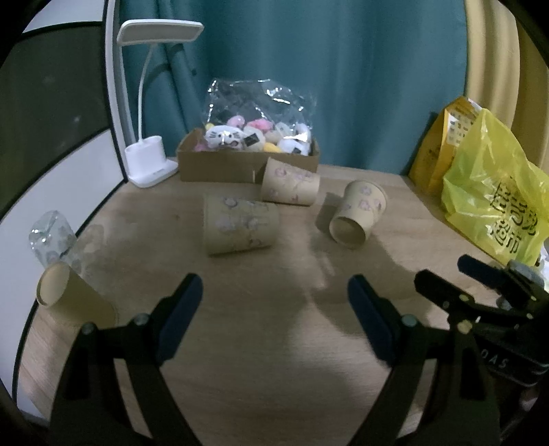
Input: What's the span of the paper cup at <290, 185> along its longest direction, in inches? Reply in plain English.
Output: The object referred to as the paper cup at <290, 185> is roughly 3.2 inches long.
Input: What does the paper cup at <290, 185> measure across, in inches? Reply in plain English.
Output: Measured across, the paper cup at <290, 185> comes to 2.2 inches.
Input: Depth reading at the white desk lamp at <149, 166>, in inches? Reply in plain English.
Output: Relative to the camera, the white desk lamp at <149, 166> sits at a depth of 14.6 inches.
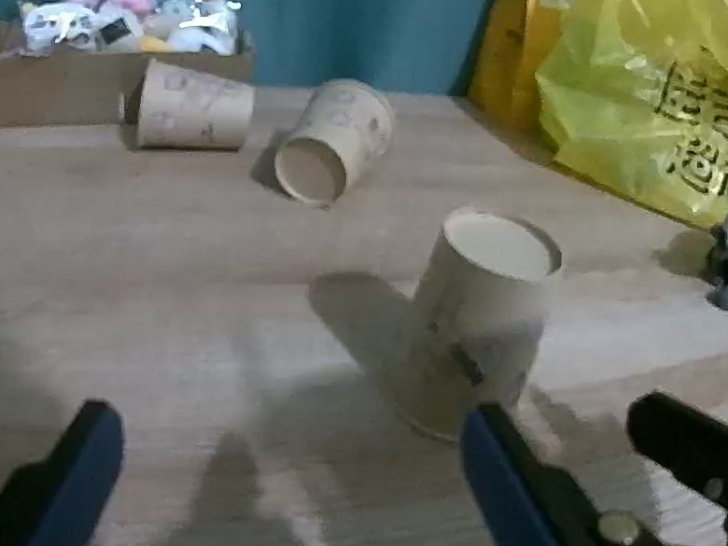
Input: Depth reading at the yellow plastic bag at <692, 103>, in inches? Reply in plain English.
Output: Relative to the camera, the yellow plastic bag at <692, 103> sits at a depth of 16.2 inches.
